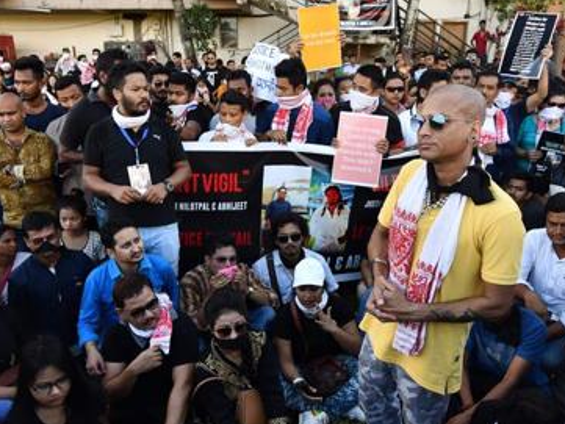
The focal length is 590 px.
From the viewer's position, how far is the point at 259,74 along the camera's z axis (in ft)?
21.0

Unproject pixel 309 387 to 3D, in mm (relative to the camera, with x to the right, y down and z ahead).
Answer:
(185, 1214, 4033)

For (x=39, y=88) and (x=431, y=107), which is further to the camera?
(x=39, y=88)

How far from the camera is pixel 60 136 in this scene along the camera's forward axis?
498cm

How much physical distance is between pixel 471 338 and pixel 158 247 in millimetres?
2302

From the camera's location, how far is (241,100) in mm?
5494

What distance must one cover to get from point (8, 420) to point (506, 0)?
22.2 metres

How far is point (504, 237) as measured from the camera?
2.39 meters

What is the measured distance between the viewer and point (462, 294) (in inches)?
101

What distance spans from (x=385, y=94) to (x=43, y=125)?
368cm

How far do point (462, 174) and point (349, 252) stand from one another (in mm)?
2972

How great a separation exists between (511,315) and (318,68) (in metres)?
4.35

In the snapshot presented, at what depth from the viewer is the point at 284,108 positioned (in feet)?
18.7

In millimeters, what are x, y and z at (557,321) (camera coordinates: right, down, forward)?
(1979, 787, 4181)

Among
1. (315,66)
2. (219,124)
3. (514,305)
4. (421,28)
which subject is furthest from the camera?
(421,28)

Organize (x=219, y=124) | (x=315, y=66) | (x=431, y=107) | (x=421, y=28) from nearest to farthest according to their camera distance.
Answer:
(x=431, y=107) → (x=219, y=124) → (x=315, y=66) → (x=421, y=28)

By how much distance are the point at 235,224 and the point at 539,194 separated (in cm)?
291

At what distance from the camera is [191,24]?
20574 mm

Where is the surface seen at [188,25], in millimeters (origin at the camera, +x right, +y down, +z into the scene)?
(-3213, -6373, 20541)

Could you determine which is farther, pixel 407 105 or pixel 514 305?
pixel 407 105

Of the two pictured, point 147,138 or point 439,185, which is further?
point 147,138

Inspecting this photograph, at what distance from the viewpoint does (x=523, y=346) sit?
11.7ft

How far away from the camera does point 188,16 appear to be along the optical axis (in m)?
20.6
